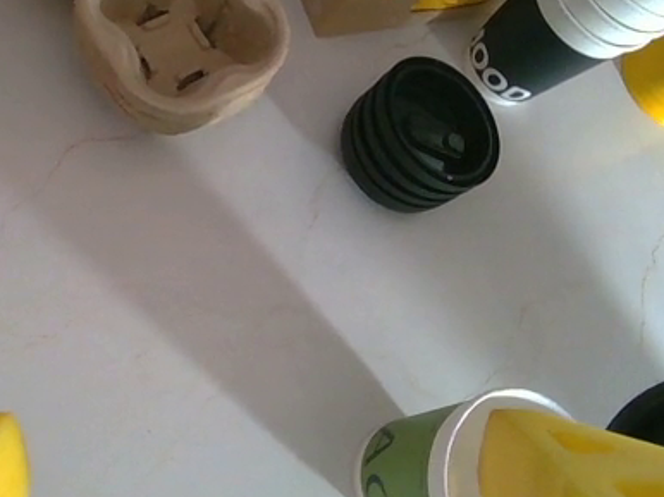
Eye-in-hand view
**Question:** sideways offset the cup at x=430, y=480 vs gripper
Tell me briefly.
**Answer:** From here, 8.2 cm to the right.

**Question:** Find the gripper-frame vertical offset from the pointing axis to the cup at x=430, y=480. Tell me briefly.
**Answer:** Should be 17.3 cm down.

**Question:** How much reach is still needed along the approach axis to get level with the cup at x=430, y=480? Tell me briefly.
**Answer:** I'd say 14.7 cm.

